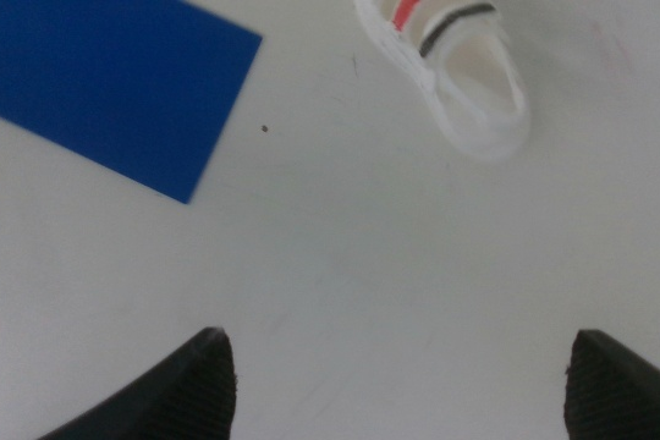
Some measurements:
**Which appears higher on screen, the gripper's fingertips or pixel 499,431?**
The gripper's fingertips

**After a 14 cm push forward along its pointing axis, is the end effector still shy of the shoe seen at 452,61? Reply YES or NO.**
YES

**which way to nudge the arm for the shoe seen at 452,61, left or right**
Right

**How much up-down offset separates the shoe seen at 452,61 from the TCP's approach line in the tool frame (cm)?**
4.6 cm up

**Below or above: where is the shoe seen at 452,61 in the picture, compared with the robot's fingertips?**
Above

